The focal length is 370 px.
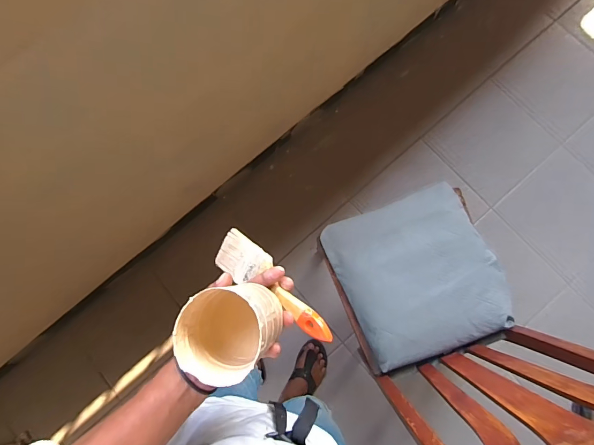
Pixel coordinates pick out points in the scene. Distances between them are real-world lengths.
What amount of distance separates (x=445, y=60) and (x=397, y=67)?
209 mm

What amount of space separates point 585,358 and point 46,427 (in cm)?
172.6

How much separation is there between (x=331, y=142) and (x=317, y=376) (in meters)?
0.934

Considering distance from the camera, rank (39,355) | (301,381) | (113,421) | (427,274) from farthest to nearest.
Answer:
(39,355) > (301,381) > (427,274) > (113,421)

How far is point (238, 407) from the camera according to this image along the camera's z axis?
606 mm

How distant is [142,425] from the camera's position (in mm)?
406

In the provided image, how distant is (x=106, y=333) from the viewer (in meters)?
1.489

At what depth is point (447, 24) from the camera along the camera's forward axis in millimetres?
1576

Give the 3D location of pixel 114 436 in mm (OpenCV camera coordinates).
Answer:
(-194, 227, 392)

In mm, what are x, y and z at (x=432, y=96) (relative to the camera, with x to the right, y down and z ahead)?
(576, -539, 1568)

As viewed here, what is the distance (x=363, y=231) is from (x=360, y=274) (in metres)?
0.126

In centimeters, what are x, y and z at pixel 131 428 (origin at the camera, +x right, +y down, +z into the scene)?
(-18.0, 22.4, 40.1)

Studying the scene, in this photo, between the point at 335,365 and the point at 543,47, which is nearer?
the point at 335,365

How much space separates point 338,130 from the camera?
61.16 inches

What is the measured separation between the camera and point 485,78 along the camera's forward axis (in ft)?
5.194

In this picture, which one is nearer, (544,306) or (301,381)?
(301,381)

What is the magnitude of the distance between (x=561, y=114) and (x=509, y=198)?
393 millimetres

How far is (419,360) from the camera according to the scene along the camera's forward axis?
0.957 m

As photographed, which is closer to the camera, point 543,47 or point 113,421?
point 113,421

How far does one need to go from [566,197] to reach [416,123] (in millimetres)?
739

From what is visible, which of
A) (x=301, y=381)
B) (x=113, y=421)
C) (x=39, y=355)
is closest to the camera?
(x=113, y=421)

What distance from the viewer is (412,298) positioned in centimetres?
97.7

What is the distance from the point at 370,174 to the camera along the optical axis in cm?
152.6
